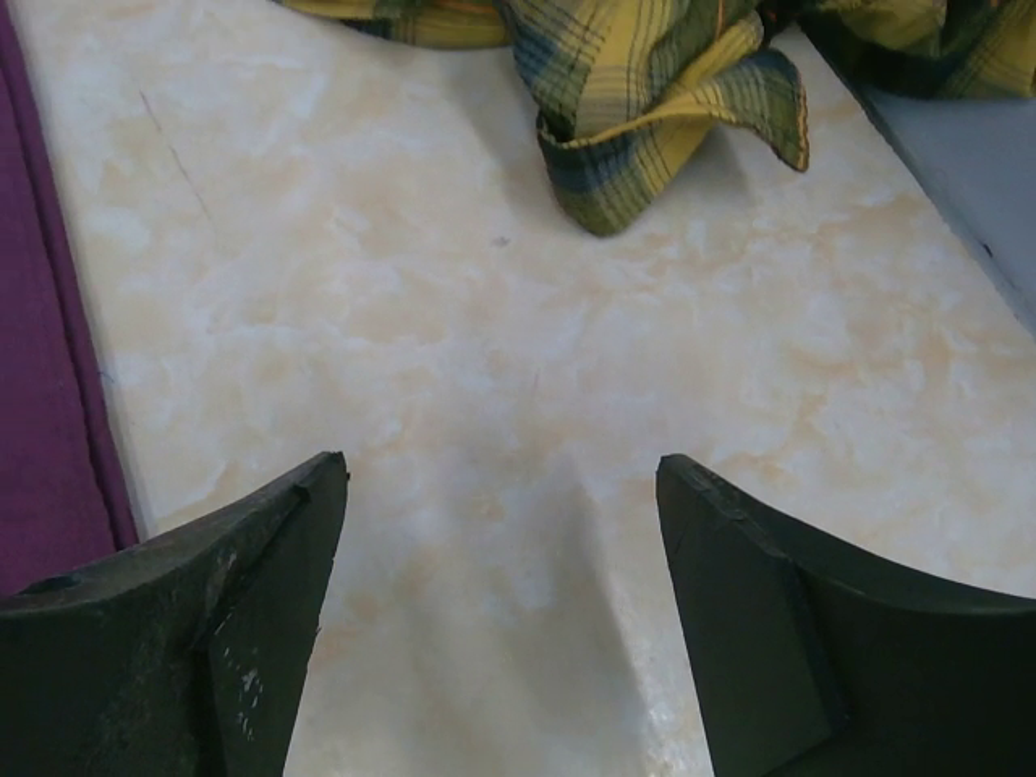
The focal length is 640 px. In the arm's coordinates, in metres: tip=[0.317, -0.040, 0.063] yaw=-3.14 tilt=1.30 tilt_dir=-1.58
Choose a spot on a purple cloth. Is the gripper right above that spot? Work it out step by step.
Purple cloth: pixel (67, 517)
Spot straight below the gripper: (496, 526)
Error right in the picture: about -0.125 m
Error up in the picture: about -0.002 m
Picture right, in the arm's axes = (cos(yaw), sin(yaw)) = (cos(-3.14), sin(-3.14)) = (-1.000, -0.002)
Picture up, in the arm's axes = (-sin(yaw), cos(yaw)) = (0.002, -1.000)
Move = error right * picture right + error up * picture up = -0.125 * (-1.000, -0.002) + (-0.002) * (0.002, -1.000) = (0.125, 0.002) m
Goal = tip + move = (0.317, -0.040) + (0.125, 0.002) = (0.442, -0.038) m
Length of the move = sqrt(0.125^2 + 0.002^2) = 0.125 m
Lined up (within 0.02 m)? 0.125 >= 0.02, so no
